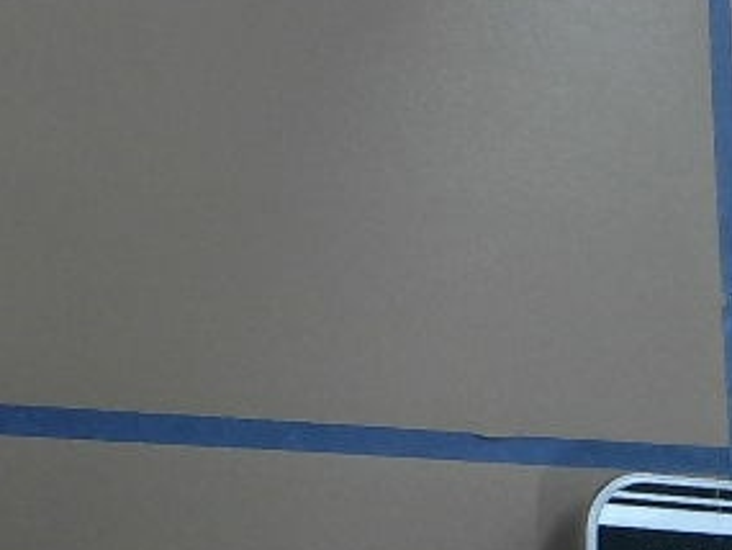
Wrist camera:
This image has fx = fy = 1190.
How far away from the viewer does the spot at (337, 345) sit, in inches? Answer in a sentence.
The distance from the camera to the spot at (337, 345) is 16.4 in.
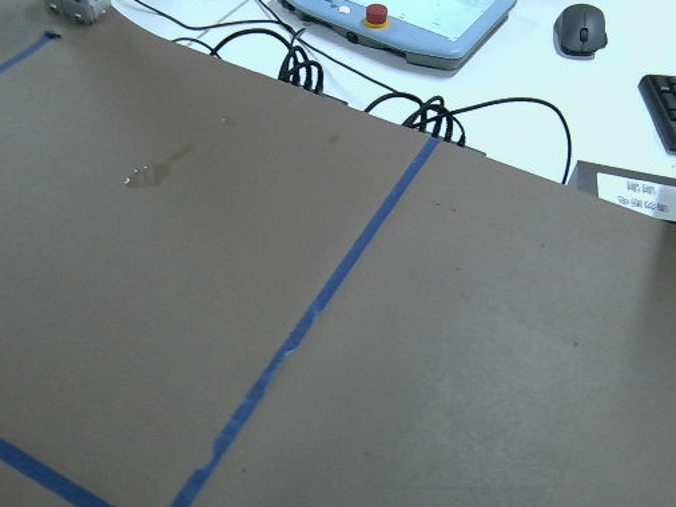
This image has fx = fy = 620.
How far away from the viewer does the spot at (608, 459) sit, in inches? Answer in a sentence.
The distance from the camera to the spot at (608, 459) is 14.9 in.
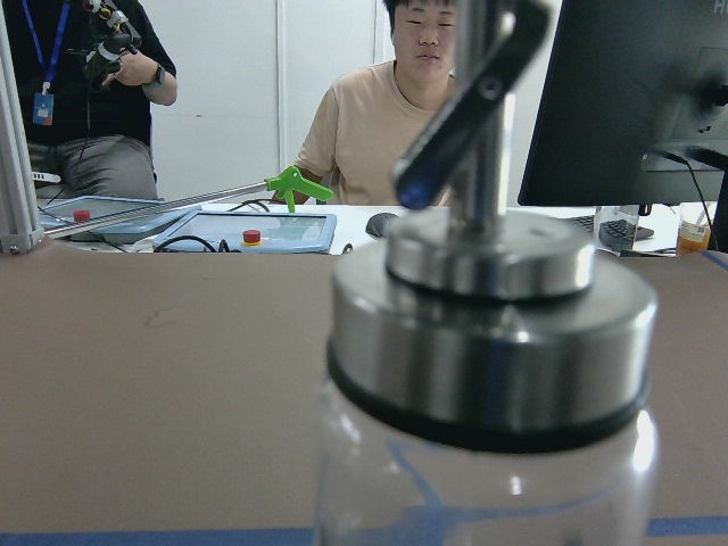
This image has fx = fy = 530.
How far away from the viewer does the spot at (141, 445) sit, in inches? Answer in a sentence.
The distance from the camera to the spot at (141, 445) is 11.5 in.
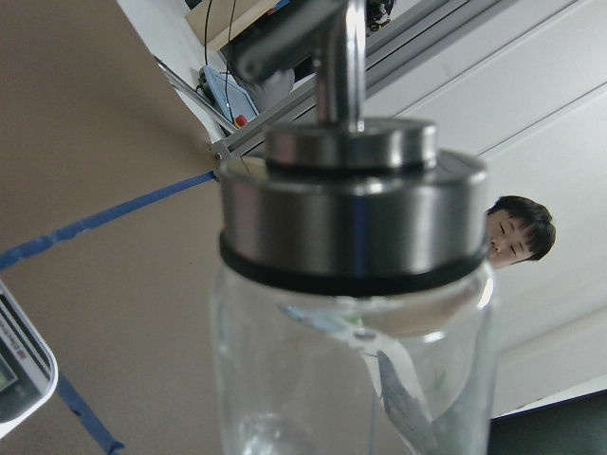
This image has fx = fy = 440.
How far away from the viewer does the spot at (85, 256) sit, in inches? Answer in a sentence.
The distance from the camera to the spot at (85, 256) is 12.6 in.
